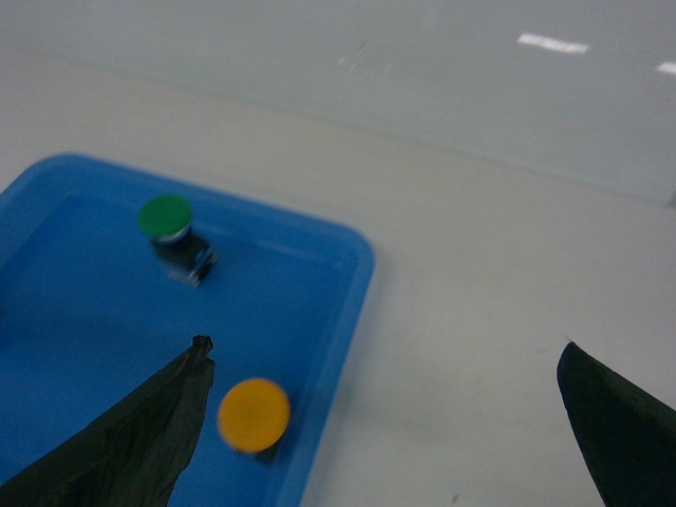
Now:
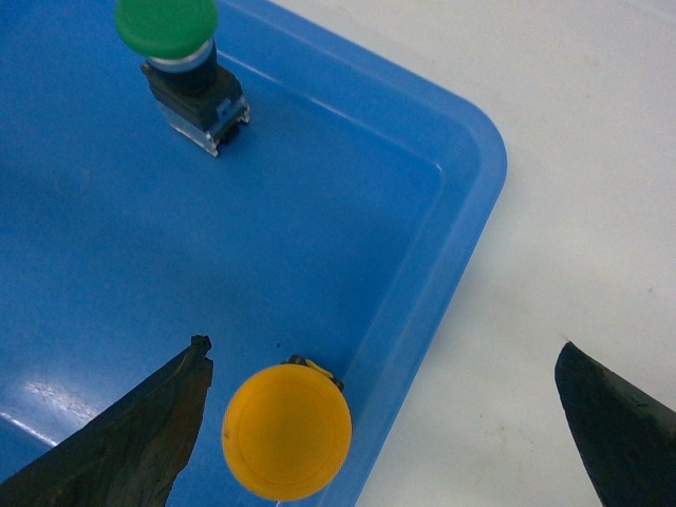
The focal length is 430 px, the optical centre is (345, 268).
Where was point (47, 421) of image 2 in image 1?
hidden
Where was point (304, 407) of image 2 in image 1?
[260, 396]
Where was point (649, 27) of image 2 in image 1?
[456, 164]
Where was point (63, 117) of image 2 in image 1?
[96, 280]
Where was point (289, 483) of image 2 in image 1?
[256, 436]
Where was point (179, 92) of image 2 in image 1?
[172, 251]
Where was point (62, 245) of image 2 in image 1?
[101, 359]
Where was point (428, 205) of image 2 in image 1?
[336, 291]
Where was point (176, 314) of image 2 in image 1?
hidden
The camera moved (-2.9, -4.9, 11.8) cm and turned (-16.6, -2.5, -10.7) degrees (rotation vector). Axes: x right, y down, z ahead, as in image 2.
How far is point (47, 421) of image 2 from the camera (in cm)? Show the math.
Match in image 1: hidden, so can't triangulate
Depth ≈ 19.0 cm
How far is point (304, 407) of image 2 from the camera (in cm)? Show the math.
Match in image 1: (260, 396)
Lens distortion: small
Corrected for the turn = (260, 396) rotated by (16.6, 2.5, 10.7) degrees = (272, 253)
Shift in y = 253 - 407 = -154 px
Pixels from centre = 253 - 268 = -15 px
Depth = (focal length · move down - pixels from centre · move ahead) / shift = (430 · (-4.9) - (-15) · 11.8) / (-154) = (-2107 - (-177)) / (-154) = -1930 / (-154) = 12.5 cm
